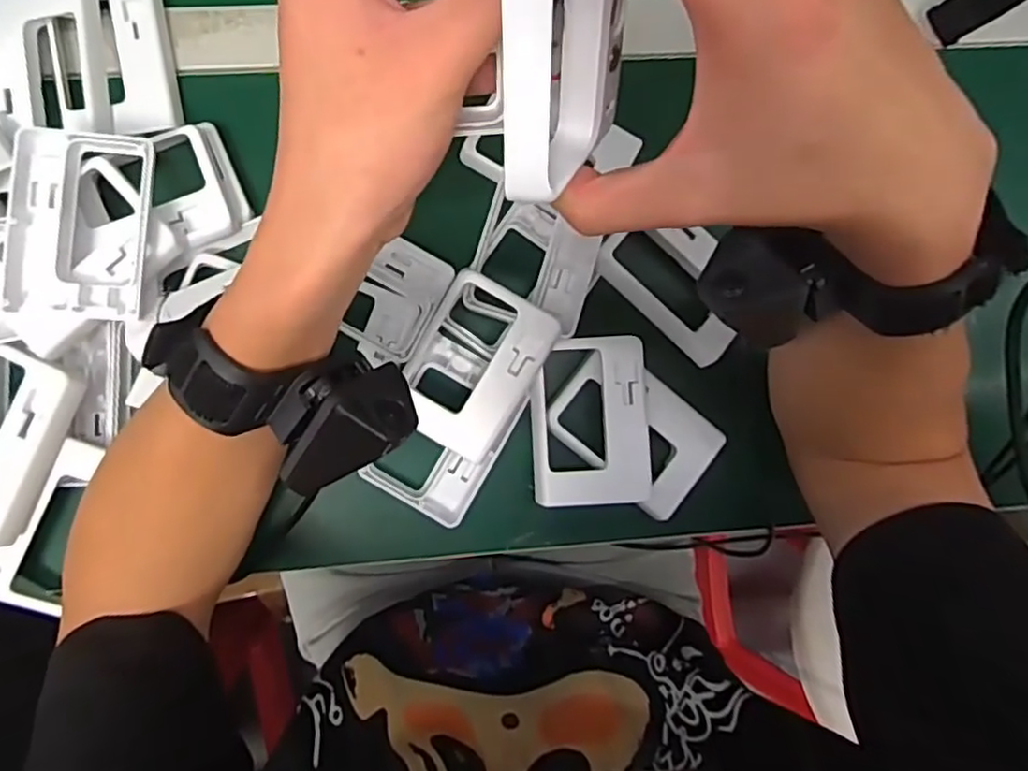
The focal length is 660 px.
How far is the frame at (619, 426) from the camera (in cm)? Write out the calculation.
Opposite edges: (591, 337), (591, 506)
Actual size ≈ 9.7 cm
Size in the image = 506 − 337 = 169 px
Distance from the camera = focal length × actual size / size in the image = 660 × 9.7 / 169 = 37.9 cm
